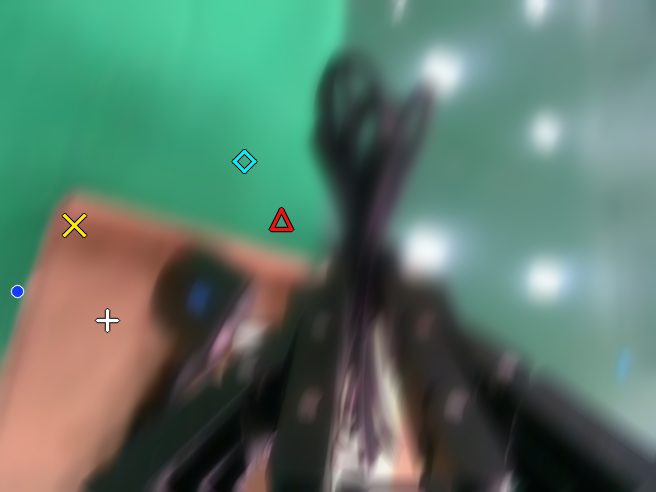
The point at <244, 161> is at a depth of 16.8 inches.
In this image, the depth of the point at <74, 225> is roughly 13.0 inches.
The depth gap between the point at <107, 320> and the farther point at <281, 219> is 4.0 inches.
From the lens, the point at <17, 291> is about 12.5 inches away.
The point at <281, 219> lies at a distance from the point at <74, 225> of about 6.6 inches.
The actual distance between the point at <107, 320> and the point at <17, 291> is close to 2.2 inches.
